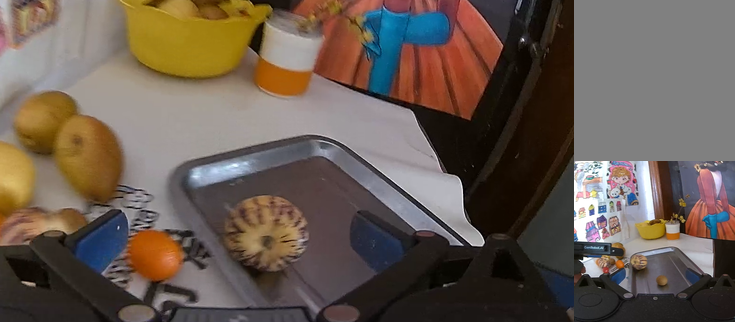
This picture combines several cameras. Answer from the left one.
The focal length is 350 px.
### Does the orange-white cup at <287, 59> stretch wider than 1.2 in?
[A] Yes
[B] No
[A]

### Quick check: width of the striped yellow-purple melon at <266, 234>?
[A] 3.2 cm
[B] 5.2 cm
[B]

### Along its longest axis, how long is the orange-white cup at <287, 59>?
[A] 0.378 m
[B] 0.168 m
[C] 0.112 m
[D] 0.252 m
[C]

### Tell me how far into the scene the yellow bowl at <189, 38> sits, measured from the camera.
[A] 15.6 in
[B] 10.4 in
[A]

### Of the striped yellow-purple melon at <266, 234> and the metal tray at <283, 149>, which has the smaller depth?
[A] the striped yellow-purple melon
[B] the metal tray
[A]

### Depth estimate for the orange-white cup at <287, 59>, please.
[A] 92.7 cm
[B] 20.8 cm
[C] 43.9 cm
[C]

